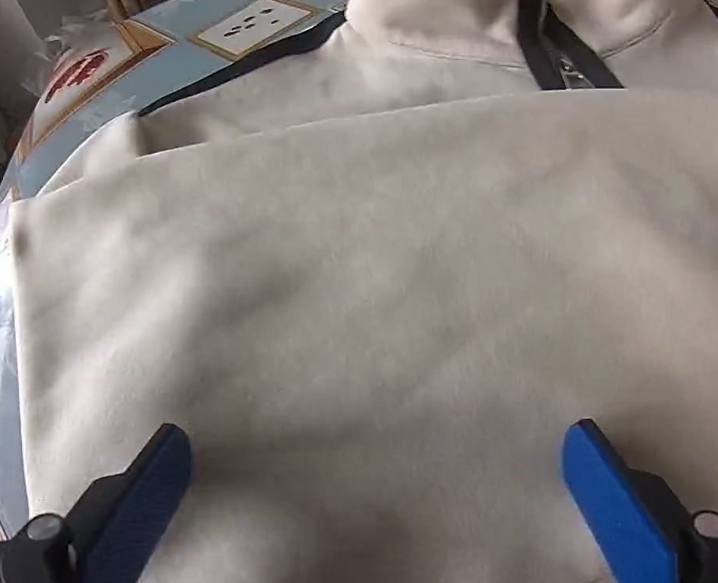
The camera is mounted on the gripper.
What's the depth to the tabletop located at [249, 24]? In inches, please.
10.7

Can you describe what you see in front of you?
A cream garment with dark trim lies folded on a table with a light blue patterned covering, with my two blue-padded gripper fingers open above it.

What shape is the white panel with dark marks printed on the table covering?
Roughly rectangular

Which of the spot located at [565, 62] or the cream jacket located at [454, 285] is the shorter distance from the camera?
cream jacket

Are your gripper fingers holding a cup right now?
No, they aren't

